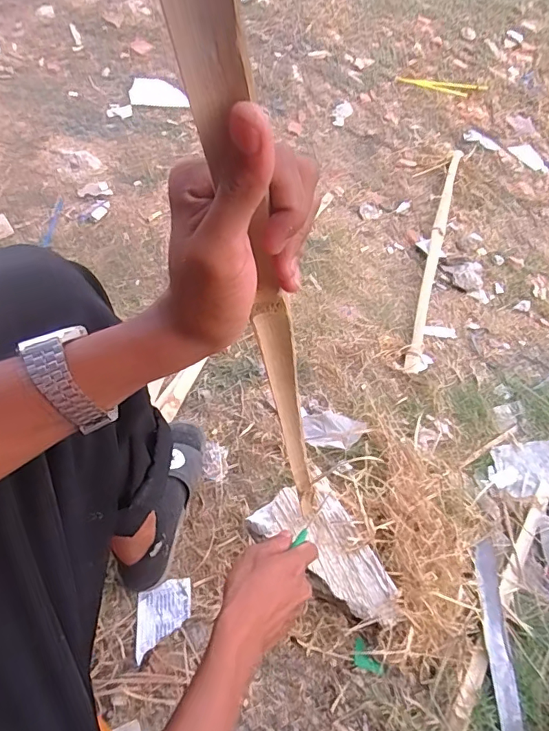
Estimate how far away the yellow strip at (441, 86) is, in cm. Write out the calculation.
Edge pixels: (395, 81), (486, 90)
Actual size: about 28.0 cm
Size in the image = sqrt((486 - 395)^2 + (90 - 81)^2) = 91 px
Focal length: about 470 px
Distance = focal length * actual size / size in the image = 470 * 28.0 / 91 = 144.6 cm
